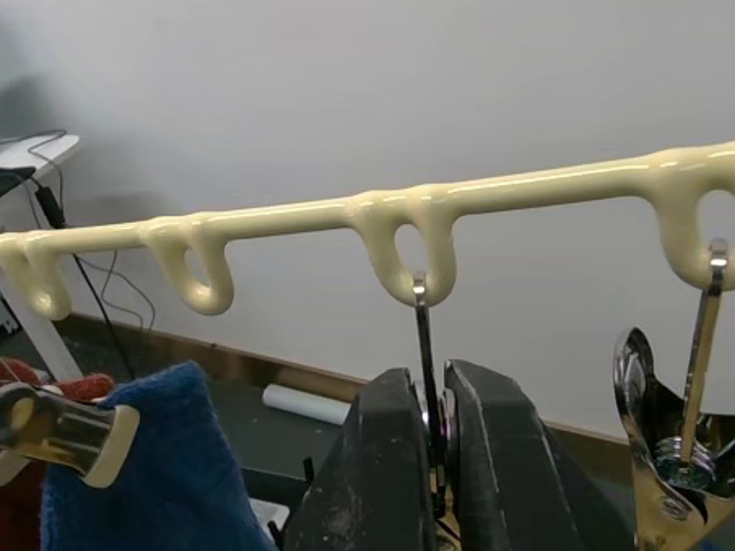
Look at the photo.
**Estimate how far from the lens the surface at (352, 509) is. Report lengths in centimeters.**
6.6 cm, roughly.

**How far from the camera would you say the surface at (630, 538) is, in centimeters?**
Close to 6.4 cm.

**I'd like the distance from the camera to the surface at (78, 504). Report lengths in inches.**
Close to 5.4 in.

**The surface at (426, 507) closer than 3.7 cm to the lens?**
no

